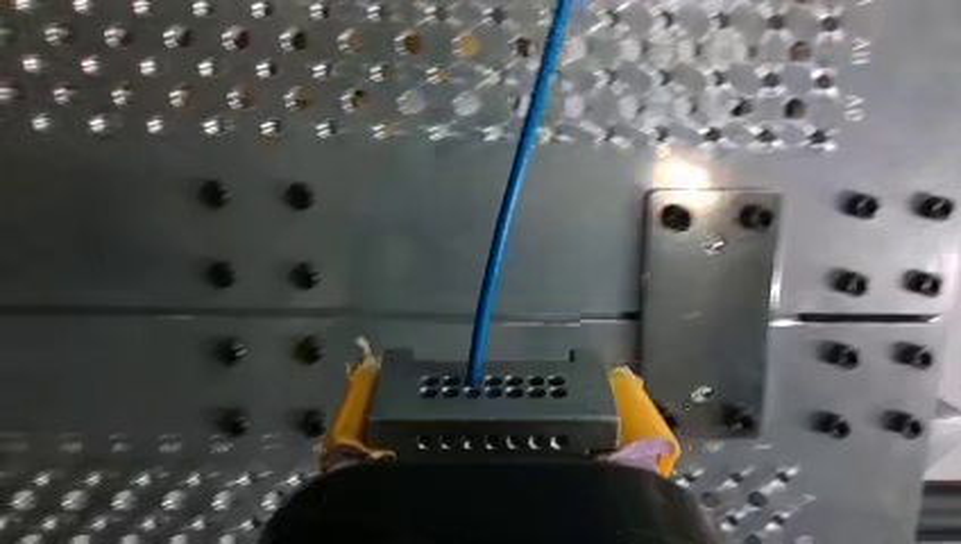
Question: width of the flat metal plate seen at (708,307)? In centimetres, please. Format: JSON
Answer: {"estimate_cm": 5.1}

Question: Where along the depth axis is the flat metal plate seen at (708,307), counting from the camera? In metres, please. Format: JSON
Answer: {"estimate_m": 0.263}

